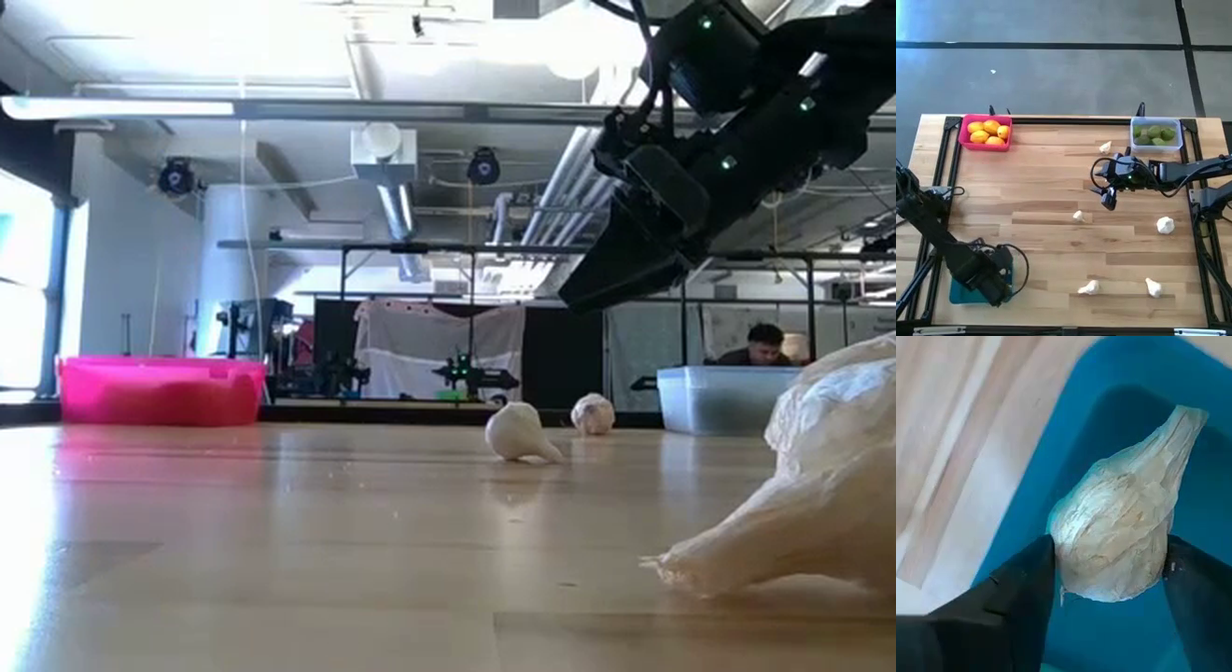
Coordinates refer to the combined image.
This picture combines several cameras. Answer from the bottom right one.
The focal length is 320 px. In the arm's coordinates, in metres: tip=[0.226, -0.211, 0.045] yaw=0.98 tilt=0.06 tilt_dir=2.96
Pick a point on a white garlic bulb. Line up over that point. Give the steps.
White garlic bulb: pixel (1122, 513)
Spot straight below the gripper: (1112, 552)
Error right in the picture ~ 0.003 m
Error up in the picture ~ 0.017 m
Picture right, in the arm's axes = (cos(yaw), sin(yaw)) = (cos(0.98), sin(0.98)) = (0.557, 0.830)
Picture up, in the arm's axes = (-sin(yaw), cos(yaw)) = (-0.830, 0.557)
Move = error right * picture right + error up * picture up = 0.003 * (0.557, 0.830) + 0.017 * (-0.830, 0.557) = (-0.012, 0.012) m
Target = tip + move = (0.226, -0.211) + (-0.012, 0.012) = (0.214, -0.199) m
Distance to move = sqrt((-0.012)**2 + 0.012**2) = 0.017 m
Lined up to begin with (within 0.02 m)? 0.017 < 0.02, so yes
